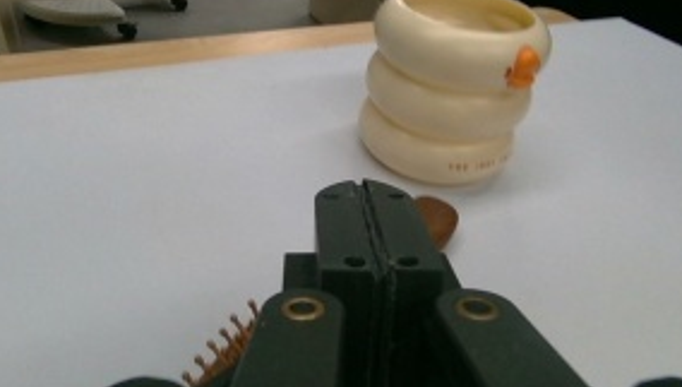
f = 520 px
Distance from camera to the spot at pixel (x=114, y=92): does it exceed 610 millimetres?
no
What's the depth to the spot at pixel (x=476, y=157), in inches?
12.6 inches
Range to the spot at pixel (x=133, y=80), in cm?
39.3 centimetres
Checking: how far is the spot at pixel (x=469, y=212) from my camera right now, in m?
0.320 metres
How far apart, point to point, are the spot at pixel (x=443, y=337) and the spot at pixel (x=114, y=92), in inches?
14.6 inches
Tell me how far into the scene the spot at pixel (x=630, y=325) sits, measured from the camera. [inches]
10.4 inches
